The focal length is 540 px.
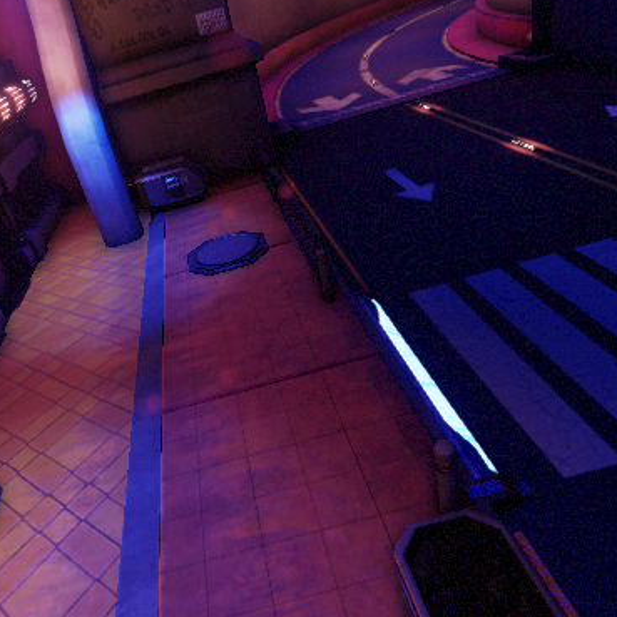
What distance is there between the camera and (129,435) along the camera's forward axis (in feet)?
27.1

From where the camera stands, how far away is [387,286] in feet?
36.0

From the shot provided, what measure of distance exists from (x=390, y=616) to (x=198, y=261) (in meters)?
9.08

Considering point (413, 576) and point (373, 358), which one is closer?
point (413, 576)

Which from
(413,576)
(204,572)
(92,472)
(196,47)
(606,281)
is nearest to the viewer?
(413,576)

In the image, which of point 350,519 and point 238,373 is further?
point 238,373

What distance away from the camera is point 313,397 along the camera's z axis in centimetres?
834

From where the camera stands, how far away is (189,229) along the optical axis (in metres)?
15.0

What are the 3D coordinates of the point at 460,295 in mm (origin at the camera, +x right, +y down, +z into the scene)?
(2684, -275, 10305)

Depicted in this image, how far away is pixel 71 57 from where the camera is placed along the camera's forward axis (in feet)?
43.1

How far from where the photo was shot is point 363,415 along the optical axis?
7.87 meters

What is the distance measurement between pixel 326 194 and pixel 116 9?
8670mm

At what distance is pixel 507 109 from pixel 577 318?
12.2m

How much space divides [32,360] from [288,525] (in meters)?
7.03

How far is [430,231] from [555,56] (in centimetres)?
1437

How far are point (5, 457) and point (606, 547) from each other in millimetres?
8219

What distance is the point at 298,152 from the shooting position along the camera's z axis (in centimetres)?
1982

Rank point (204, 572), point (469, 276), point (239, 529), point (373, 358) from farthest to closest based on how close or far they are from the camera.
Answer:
point (469, 276)
point (373, 358)
point (239, 529)
point (204, 572)

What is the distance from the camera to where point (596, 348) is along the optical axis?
8.58 m

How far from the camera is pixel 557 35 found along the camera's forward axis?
22.4m

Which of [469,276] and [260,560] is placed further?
[469,276]

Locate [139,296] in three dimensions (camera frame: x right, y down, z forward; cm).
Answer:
(-401, -29, 1212)

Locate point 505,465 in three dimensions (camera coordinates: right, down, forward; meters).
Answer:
(2.34, 1.90, 7.09)
